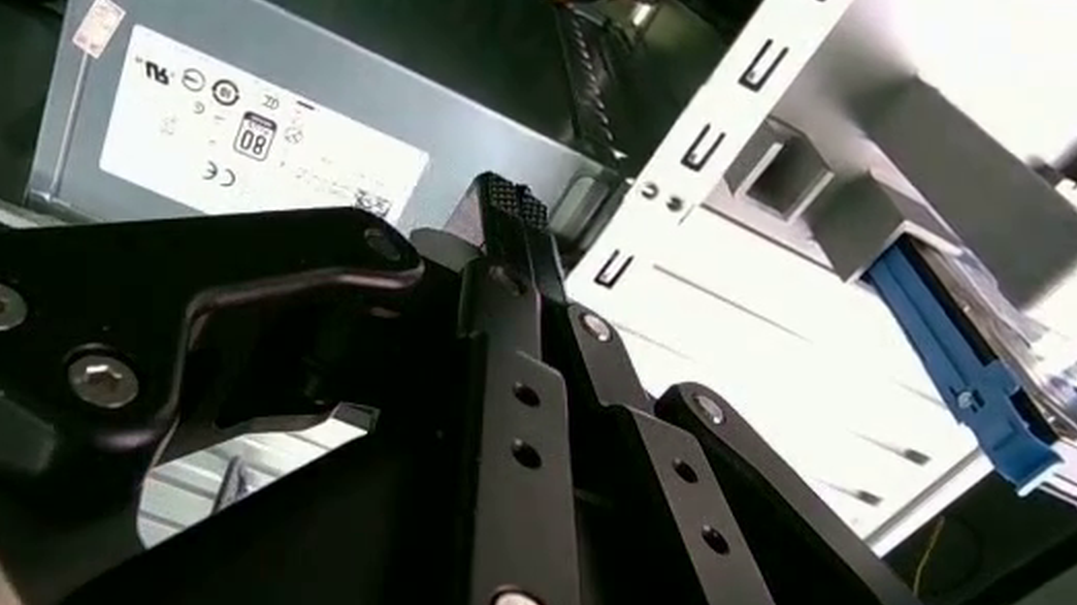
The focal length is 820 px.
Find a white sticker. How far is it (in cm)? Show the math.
Location: (213, 139)
Endpoints: (116, 95), (398, 218)
Span in the image = √((398 − 116)² + (218 − 95)²) = 308 px
True span ≈ 7.7 cm
Distance = focal length × true span ÷ span in the image = 820 × 7.7 ÷ 308 = 20.5 cm
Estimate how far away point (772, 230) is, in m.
0.39
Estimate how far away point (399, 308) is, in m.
0.11
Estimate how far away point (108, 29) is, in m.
0.20
